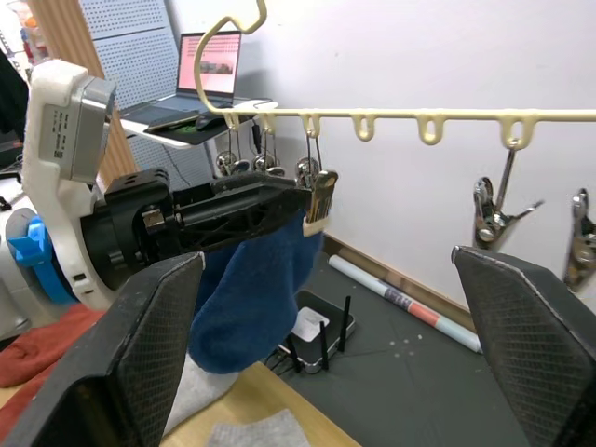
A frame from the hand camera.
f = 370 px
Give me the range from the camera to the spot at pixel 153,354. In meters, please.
0.069 m.

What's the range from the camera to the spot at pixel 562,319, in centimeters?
6.4 cm.

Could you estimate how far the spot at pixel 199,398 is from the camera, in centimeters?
37.2 cm.

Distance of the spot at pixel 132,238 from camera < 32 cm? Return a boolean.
True

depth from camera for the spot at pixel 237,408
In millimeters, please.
371 mm.

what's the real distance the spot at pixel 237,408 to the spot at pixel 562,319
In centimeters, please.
37.1 cm.

